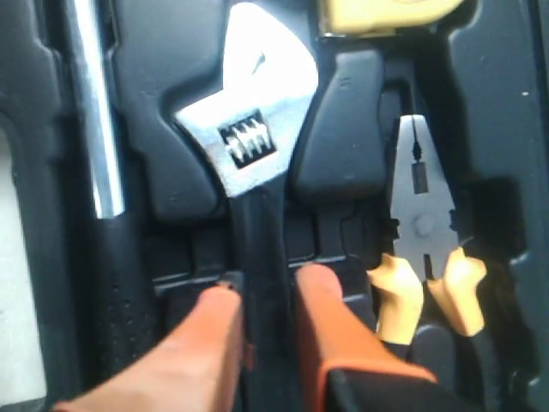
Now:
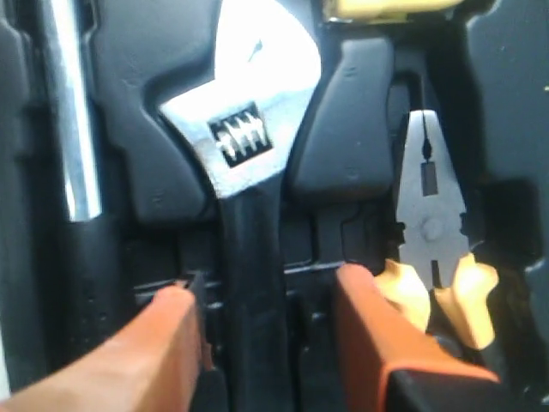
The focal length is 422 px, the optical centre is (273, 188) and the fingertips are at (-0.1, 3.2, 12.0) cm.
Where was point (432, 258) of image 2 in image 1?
[425, 252]
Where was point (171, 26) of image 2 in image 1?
[181, 41]
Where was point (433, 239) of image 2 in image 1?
[425, 234]
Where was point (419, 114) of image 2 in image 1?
[408, 119]
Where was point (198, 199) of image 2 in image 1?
[210, 198]
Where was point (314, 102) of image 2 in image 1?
[312, 109]
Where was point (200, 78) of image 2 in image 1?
[210, 88]
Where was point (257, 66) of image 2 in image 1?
[261, 77]
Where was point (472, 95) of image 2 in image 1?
[456, 101]
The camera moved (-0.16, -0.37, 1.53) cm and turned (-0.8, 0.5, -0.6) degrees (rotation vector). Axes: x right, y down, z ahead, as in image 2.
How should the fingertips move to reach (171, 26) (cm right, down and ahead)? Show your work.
Match in image 1: (181, 41)
Lens distortion: small
With the camera's turn undone = (181, 41) rotated by (0.8, -0.5, 0.6) degrees = (178, 33)
Disparity in x = 178 − 171 = 7 px, too small to triangulate
Depth by eye ≈ 11.0 cm
Right of the camera = (x − centre x) × depth / focal length = (171 − 273) × 11.0 / 422 = -2.7 cm
Down from the camera = (y − centre y) × depth / focal length = (26 − 188) × 11.0 / 422 = -4.2 cm
Offset = (right, down, depth) − fingertips = (-2.7, -4.2, 11.0) − (-0.1, 3.2, 12.0) = (-2.6, -7.4, -1.0) cm
If I closed now, would that point be between the fingertips? no
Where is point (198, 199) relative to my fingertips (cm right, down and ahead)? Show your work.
Match in image 1: (210, 198)
Lens distortion: small
With the camera's turn undone = (210, 198) rotated by (0.8, -0.5, 0.6) degrees = (206, 191)
Disparity in x = 206 − 198 = 8 px, too small to triangulate
Depth by eye ≈ 11.5 cm
Right of the camera = (x − centre x) × depth / focal length = (198 − 273) × 11.5 / 422 = -2.0 cm
Down from the camera = (y − centre y) × depth / focal length = (199 − 188) × 11.5 / 422 = 0.3 cm
Offset = (right, down, depth) − fingertips = (-2.0, 0.3, 11.5) − (-0.1, 3.2, 12.0) = (-1.9, -2.9, -0.5) cm
If I closed now, would that point be between the fingertips? no
